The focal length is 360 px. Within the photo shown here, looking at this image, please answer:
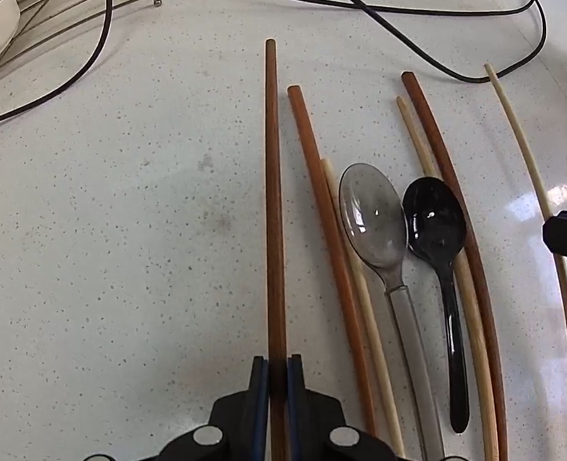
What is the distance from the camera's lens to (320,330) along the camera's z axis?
153 mm

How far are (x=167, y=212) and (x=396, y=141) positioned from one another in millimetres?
125

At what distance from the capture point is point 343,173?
17.6cm

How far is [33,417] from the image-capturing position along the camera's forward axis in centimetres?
13.1

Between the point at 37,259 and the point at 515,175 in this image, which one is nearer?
the point at 37,259

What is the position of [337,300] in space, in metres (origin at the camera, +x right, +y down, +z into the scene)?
(0.025, 0.031, 0.158)

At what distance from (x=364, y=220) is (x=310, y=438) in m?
0.107

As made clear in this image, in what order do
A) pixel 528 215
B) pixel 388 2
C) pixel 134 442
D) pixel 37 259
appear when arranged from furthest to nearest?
pixel 388 2 → pixel 528 215 → pixel 37 259 → pixel 134 442

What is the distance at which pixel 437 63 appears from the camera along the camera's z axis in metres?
0.179

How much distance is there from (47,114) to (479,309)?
276 mm

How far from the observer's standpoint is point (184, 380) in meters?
0.143

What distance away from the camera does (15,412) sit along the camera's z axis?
0.130m

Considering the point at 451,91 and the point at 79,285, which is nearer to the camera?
the point at 79,285

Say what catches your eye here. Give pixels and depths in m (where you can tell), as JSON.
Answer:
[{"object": "speckled table", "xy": [56, 272], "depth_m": 0.154}, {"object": "dark chopstick", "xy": [274, 220]}]

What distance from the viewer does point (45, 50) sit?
0.199 meters

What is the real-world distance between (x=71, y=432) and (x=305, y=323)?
0.428 feet

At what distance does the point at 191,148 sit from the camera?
17.6 cm

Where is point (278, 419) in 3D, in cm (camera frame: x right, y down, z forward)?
(-0.2, 6.3, 10.6)
